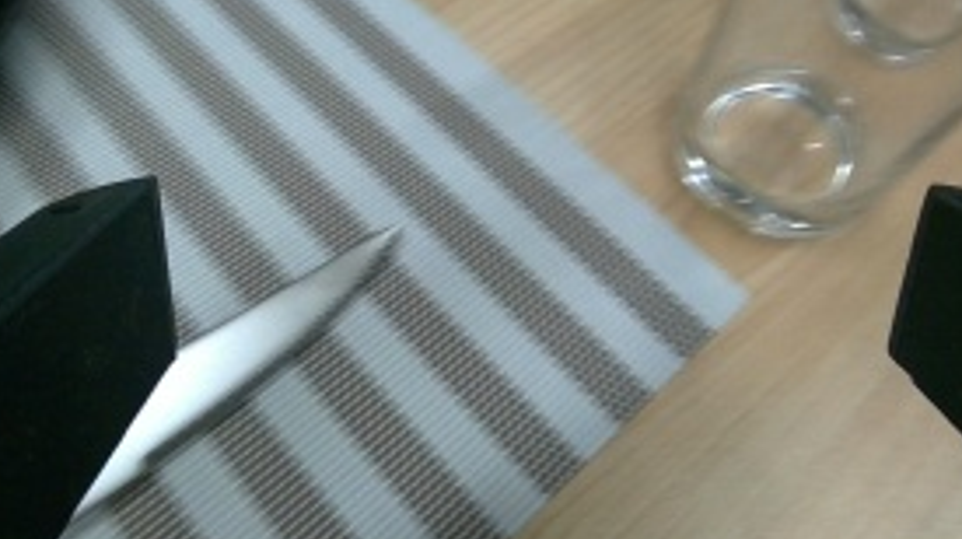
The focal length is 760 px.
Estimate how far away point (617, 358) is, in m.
0.176
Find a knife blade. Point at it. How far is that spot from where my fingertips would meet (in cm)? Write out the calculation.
Where the fingertips would meet: at (526, 236), depth ≈ 11.4 cm
Knife blade: at (246, 355), depth ≈ 16.5 cm
Forward = object depth - fingertip depth = 16.5 - 11.4 = 5.1 cm
Right of the fingertips ≈ -5.6 cm
Down from the fingertips ≈ 2.9 cm
Distance = √(forward² + right² + down²) = √(5.1² + (-5.6)² + 2.9²) = 8.1 cm
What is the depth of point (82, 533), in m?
0.147
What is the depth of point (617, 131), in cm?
21.2
